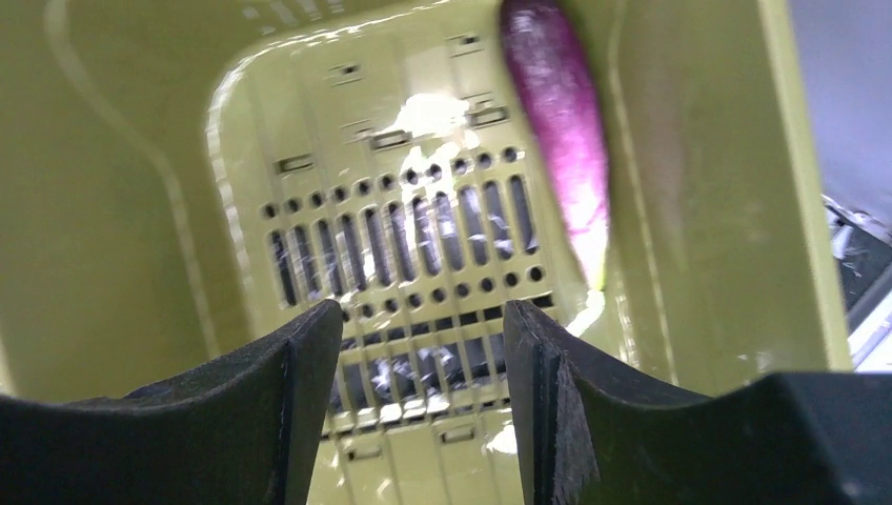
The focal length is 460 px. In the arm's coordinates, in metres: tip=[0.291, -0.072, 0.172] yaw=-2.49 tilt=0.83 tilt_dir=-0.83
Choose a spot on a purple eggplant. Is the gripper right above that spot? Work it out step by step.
Purple eggplant: pixel (543, 52)
Spot straight below the gripper: (448, 272)
Error right in the image ≈ 0.052 m
Error up in the image ≈ 0.120 m
Image right, in the arm's axes = (cos(yaw), sin(yaw)) = (cos(-2.49), sin(-2.49)) = (-0.795, -0.606)
Image up, in the arm's axes = (-sin(yaw), cos(yaw)) = (0.606, -0.795)
Move = error right × image right + error up × image up = 0.052 × (-0.795, -0.606) + 0.120 × (0.606, -0.795) = (0.031, -0.127) m
Target = tip + move = (0.291, -0.072) + (0.031, -0.127) = (0.322, -0.199) m
Distance to move = √(0.031² + (-0.127)²) = 0.131 m
Lined up (within 0.02 m)? 0.131 ≥ 0.02, so no
